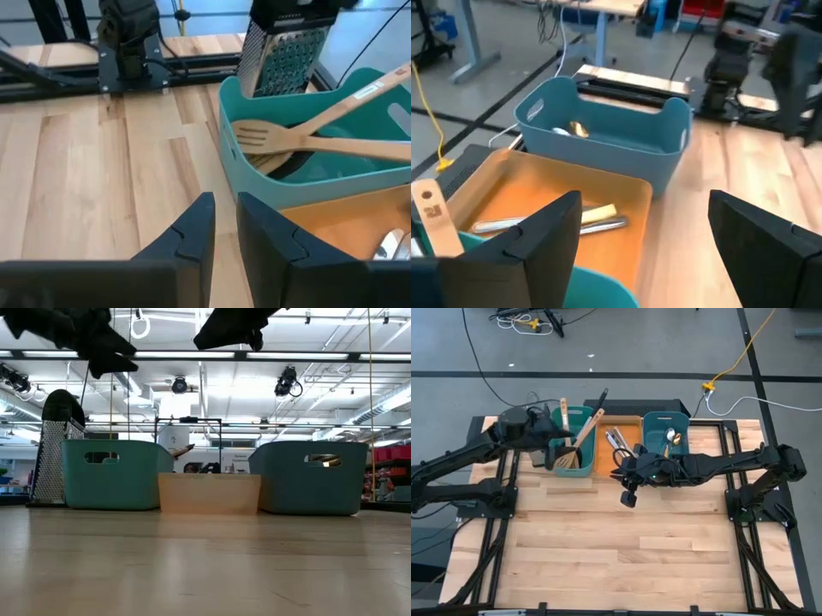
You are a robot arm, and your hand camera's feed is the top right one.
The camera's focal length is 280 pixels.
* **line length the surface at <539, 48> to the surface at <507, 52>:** 15 inches.
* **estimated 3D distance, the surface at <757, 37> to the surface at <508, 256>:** 10 inches.
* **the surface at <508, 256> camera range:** 2 inches.
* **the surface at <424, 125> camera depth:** 79 inches.
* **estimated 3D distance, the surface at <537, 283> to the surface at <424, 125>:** 93 inches.
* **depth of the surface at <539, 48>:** 130 inches.
